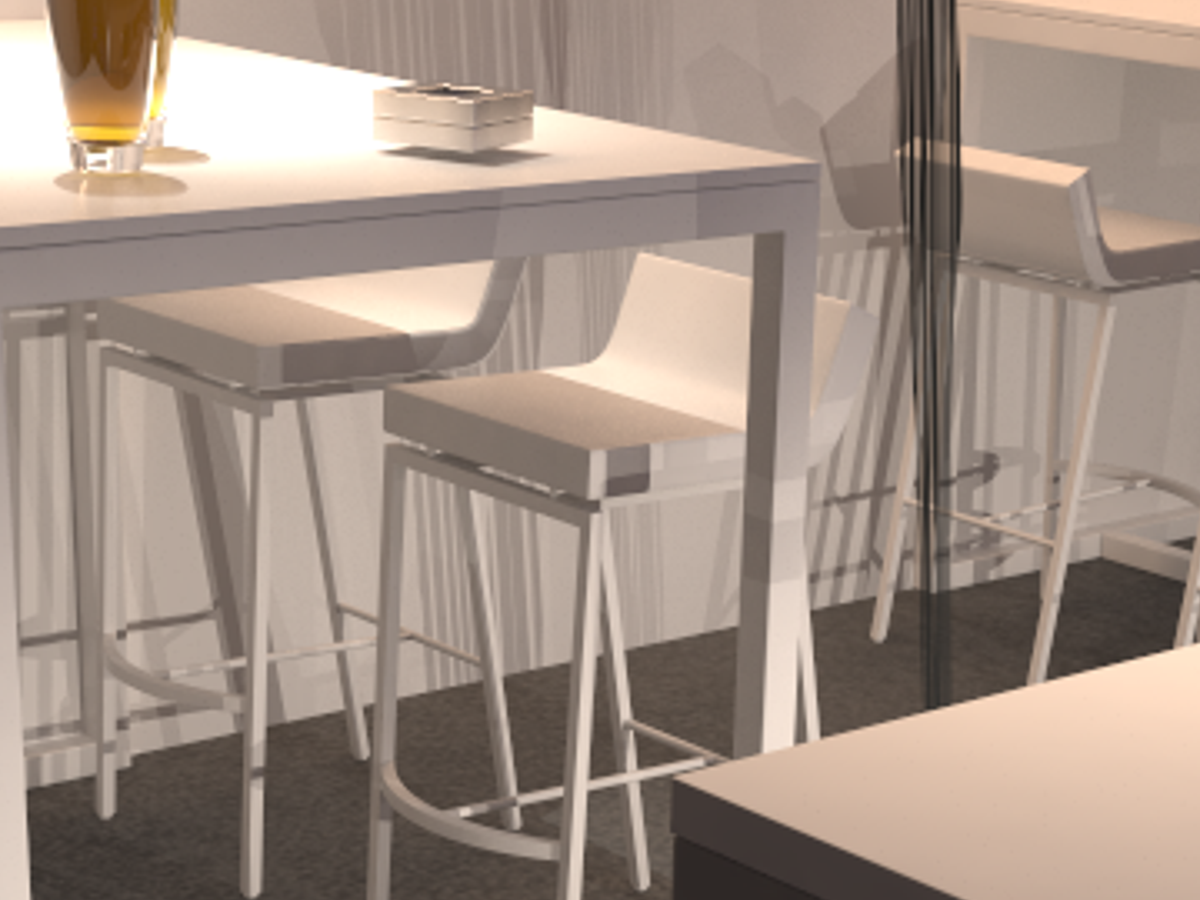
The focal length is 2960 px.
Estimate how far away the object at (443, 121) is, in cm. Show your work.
Edges: (374, 113), (532, 125)
True size ≈ 16.3 cm
Size in the image = √((532 − 374)² + (125 − 113)²) = 158 px
Distance from the camera = focal length × true size / size in the image = 2960 × 16.3 / 158 = 305.4 cm
